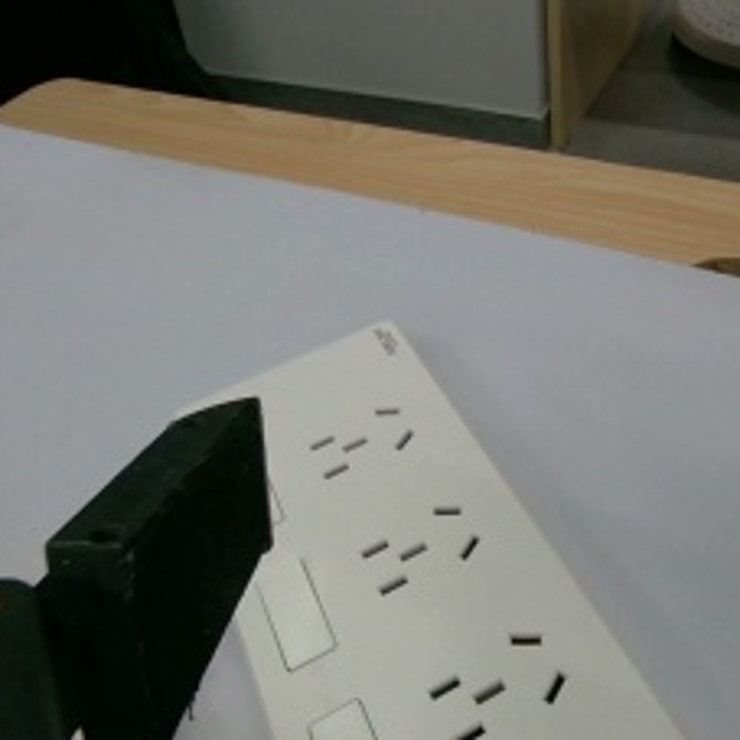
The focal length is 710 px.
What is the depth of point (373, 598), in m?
0.190
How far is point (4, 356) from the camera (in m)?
0.311
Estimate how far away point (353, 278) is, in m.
0.320
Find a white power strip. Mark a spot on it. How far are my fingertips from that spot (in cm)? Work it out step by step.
Where the fingertips would meet: at (517, 432), depth ≈ 11.2 cm
White power strip: at (444, 673), depth ≈ 17.4 cm
Forward = object depth - fingertip depth = 17.4 - 11.2 = 6.2 cm
Right of the fingertips ≈ -1.3 cm
Down from the fingertips ≈ 6.3 cm
Total distance = √(forward² + right² + down²) = √(6.2² + (-1.3)² + 6.3²) = 8.9 cm
